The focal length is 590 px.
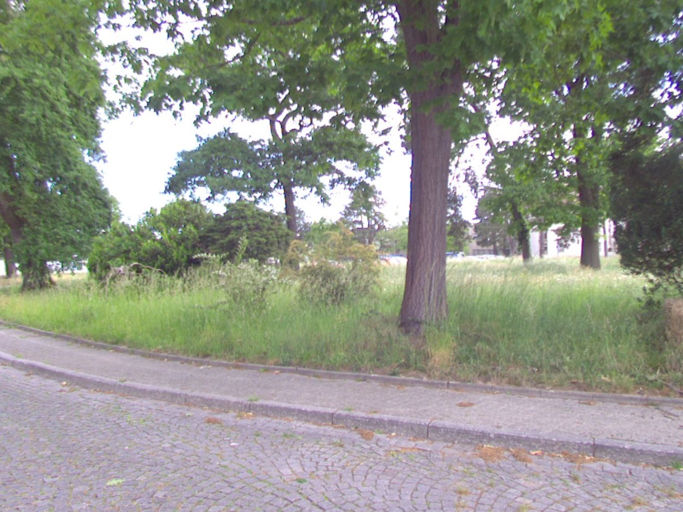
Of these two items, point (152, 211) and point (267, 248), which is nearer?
point (267, 248)

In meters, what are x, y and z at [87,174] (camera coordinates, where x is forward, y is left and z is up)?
(27.41, 11.87, 3.71)

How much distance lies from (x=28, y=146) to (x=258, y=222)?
9586 millimetres

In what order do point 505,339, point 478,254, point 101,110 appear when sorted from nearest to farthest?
point 101,110
point 505,339
point 478,254

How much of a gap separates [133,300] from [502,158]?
3136 cm

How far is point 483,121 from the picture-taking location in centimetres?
577

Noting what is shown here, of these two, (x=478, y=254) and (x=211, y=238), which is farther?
(x=211, y=238)

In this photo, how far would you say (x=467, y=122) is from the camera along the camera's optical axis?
5.75 metres

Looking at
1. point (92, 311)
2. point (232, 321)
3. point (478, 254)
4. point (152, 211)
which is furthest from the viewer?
point (152, 211)

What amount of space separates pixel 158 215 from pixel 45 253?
15.4ft

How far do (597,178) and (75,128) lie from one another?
1061 inches

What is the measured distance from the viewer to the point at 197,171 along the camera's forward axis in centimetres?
2733

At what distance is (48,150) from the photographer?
26047mm

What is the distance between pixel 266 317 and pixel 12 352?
4467mm

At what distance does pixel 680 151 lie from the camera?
9978mm

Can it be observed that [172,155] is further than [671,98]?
Yes

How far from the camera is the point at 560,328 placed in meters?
8.54

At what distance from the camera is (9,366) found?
30.4 ft

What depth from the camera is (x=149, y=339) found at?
9649 millimetres

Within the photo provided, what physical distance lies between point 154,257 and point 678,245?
16.5m

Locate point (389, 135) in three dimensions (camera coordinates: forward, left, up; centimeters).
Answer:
(979, -79, 196)

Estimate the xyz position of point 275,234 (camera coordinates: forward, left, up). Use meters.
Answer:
(20.36, 2.28, 0.73)

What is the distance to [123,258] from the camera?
2049 cm
